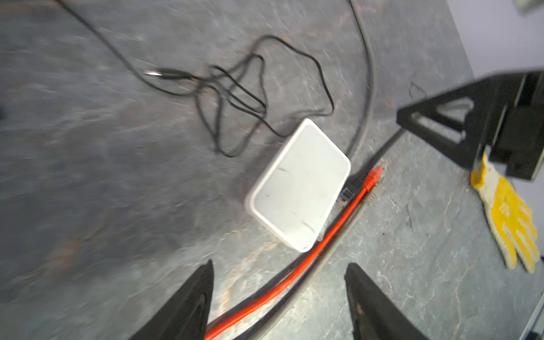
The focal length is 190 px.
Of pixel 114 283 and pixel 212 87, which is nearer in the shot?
pixel 114 283

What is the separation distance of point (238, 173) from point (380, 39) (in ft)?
1.007

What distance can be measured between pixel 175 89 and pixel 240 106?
0.193 feet

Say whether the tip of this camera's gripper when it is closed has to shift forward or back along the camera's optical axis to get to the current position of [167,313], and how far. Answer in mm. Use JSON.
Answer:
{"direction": "back", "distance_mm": 34}

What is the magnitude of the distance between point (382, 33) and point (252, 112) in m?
0.271

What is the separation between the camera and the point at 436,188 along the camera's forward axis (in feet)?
0.960

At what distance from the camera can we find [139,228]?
0.144 metres

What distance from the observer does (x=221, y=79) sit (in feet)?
0.620

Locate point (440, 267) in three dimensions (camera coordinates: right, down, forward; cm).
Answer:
(22.9, 13.0, 26.5)

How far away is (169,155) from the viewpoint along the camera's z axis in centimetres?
16.0

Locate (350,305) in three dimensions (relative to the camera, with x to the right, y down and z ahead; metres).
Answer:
(0.036, 0.062, 0.092)

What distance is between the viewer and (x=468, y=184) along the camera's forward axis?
0.330 m

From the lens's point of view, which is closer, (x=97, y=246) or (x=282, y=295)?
(x=97, y=246)

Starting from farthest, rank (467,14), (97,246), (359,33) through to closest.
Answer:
1. (467,14)
2. (359,33)
3. (97,246)

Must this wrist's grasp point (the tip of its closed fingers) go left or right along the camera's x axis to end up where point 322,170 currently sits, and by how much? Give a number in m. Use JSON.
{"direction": "right", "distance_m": 0.048}

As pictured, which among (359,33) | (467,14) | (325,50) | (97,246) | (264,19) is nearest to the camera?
(97,246)

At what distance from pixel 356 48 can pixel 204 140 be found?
9.81 inches

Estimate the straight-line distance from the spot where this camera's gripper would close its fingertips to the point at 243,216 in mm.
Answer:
86

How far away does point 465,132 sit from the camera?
0.491 ft

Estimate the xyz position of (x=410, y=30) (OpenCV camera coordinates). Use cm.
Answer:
(24.5, -23.2, 34.6)

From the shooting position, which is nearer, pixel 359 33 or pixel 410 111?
pixel 410 111

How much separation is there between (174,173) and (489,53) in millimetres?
662

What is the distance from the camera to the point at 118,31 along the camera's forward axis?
6.35 inches

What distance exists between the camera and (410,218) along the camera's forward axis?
10.20 inches

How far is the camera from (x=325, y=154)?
19.6 cm

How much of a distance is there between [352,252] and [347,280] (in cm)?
13.1

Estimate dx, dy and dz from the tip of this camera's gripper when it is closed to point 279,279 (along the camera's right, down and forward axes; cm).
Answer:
(0.5, 4.6, 8.4)
